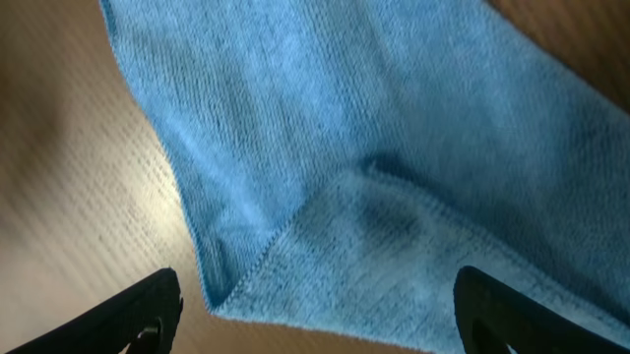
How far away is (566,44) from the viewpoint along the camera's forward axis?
13.7 centimetres

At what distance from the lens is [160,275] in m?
0.086

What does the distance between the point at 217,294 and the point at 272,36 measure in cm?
12.8

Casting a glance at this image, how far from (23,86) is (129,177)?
7.3cm

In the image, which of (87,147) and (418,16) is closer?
(418,16)

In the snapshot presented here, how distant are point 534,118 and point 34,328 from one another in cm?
30.1

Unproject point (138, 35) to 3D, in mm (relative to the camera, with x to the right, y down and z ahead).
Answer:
(-85, -68, 155)

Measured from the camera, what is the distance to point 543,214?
146 millimetres

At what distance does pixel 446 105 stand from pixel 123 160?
16.5cm

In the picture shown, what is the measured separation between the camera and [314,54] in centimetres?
14.4

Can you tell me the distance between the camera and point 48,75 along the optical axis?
0.539ft

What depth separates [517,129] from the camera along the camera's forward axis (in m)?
0.143

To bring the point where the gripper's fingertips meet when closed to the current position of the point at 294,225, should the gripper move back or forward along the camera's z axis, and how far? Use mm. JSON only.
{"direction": "forward", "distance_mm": 46}

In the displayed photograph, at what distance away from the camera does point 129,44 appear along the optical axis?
156mm

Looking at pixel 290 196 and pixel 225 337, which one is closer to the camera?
pixel 290 196

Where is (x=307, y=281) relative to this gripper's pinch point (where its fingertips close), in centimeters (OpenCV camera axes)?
(-0.2, 1.3, 5.0)

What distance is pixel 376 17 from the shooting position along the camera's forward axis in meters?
0.142

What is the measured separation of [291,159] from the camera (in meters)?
0.153

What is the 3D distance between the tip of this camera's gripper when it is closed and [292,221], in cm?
5.0

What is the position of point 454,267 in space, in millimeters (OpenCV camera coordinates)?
(65, 42, 145)

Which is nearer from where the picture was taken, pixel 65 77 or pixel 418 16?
pixel 418 16

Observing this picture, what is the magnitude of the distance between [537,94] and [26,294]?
0.299 m

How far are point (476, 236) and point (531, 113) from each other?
0.196ft

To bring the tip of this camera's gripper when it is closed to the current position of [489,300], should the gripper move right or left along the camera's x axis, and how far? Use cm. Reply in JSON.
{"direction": "right", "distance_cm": 4.3}

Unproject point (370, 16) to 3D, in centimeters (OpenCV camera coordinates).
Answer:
(2.6, -7.1, 14.2)
